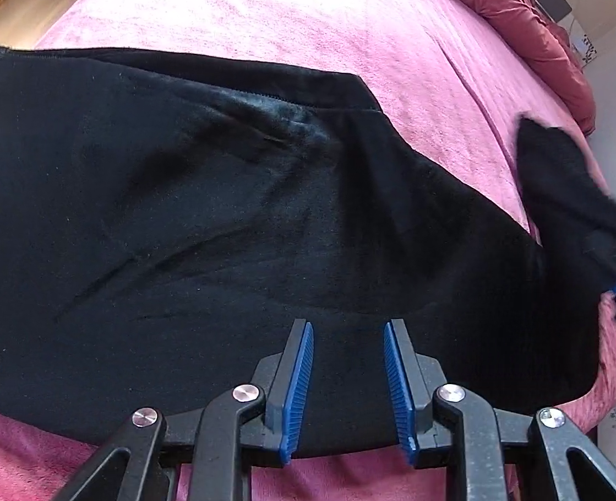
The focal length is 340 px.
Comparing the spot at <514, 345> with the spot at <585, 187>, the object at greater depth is the spot at <514, 345>.
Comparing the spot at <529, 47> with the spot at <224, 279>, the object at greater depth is the spot at <529, 47>.
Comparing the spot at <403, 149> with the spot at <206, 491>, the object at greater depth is the spot at <403, 149>.
